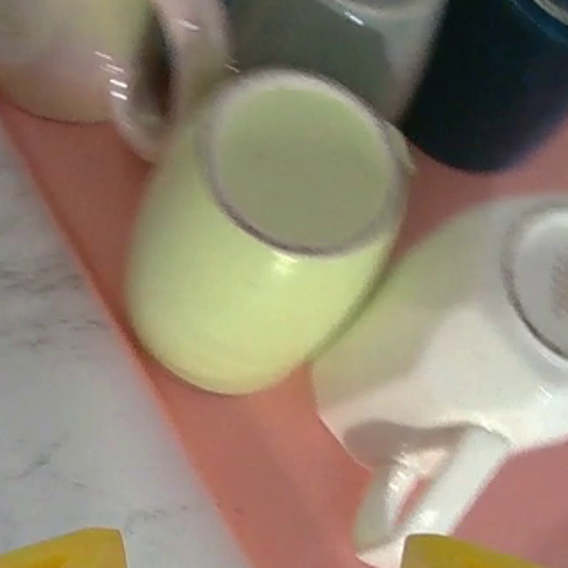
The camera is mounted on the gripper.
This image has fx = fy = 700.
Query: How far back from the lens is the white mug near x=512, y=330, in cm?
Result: 17.7
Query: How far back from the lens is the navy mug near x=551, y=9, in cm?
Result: 24.5
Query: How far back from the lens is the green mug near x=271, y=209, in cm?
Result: 17.8
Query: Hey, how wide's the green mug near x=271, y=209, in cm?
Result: 7.1
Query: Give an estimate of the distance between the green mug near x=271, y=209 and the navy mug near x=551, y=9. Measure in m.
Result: 0.148
